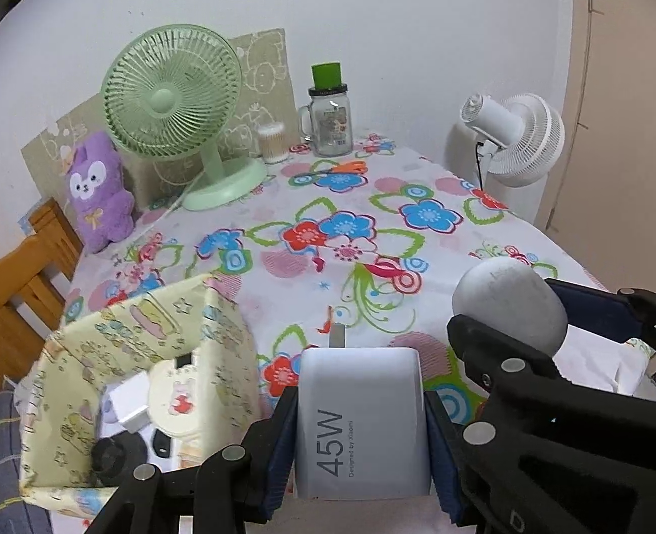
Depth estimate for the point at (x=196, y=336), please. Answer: Depth: 9.3 inches.
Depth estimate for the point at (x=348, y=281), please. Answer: Depth: 12.7 inches.
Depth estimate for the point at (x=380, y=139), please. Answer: Depth: 24.9 inches.
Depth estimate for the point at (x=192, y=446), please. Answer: Depth: 7.2 inches.
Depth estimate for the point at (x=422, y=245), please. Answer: Depth: 13.8 inches.
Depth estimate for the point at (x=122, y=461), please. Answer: Depth: 7.3 inches.
